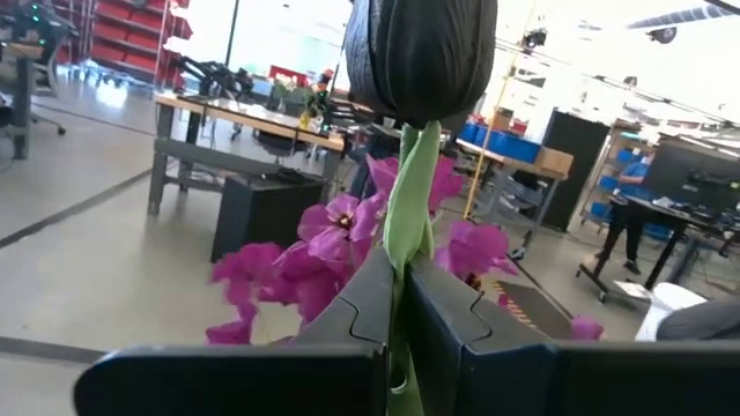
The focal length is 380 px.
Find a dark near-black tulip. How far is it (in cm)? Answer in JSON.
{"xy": [420, 42], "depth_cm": 8.2}
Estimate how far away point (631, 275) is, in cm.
393.6
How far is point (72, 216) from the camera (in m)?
2.32
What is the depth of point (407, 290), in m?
0.09
